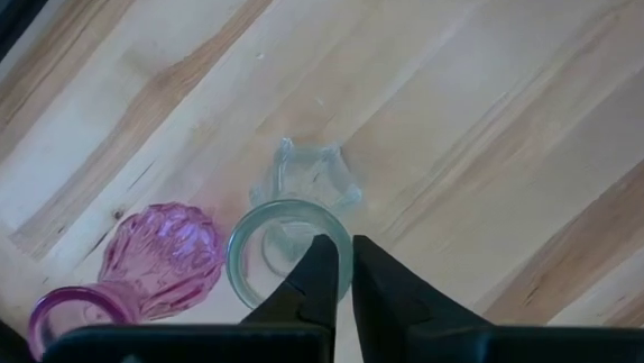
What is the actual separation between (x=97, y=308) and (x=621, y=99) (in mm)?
286

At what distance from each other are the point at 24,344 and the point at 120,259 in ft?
0.529

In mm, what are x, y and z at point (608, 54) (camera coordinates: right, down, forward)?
(165, -73, 212)

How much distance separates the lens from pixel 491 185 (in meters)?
0.225

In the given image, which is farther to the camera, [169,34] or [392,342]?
[169,34]

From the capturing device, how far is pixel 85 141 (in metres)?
0.222

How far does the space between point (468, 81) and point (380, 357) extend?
18.7 centimetres

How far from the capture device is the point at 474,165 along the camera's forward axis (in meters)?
0.223

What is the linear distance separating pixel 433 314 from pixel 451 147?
17.5 centimetres

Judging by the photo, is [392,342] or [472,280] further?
[472,280]

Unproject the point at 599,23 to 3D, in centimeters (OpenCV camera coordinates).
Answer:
(15.8, -9.0, 21.0)

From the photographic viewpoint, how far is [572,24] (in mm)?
210

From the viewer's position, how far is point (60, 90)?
21.7cm

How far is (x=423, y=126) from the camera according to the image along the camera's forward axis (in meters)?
0.220

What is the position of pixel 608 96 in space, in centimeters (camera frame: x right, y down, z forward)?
(16.8, -5.0, 21.6)

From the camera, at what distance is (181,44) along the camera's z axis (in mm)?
213

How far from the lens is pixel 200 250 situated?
188 mm

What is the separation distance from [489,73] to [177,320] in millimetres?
253

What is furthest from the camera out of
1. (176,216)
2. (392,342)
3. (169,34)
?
(169,34)

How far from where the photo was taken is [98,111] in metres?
0.219

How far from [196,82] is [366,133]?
4.17 inches

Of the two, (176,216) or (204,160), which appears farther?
(204,160)

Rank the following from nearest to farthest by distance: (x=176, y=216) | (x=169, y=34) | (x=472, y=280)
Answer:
(x=176, y=216) < (x=169, y=34) < (x=472, y=280)
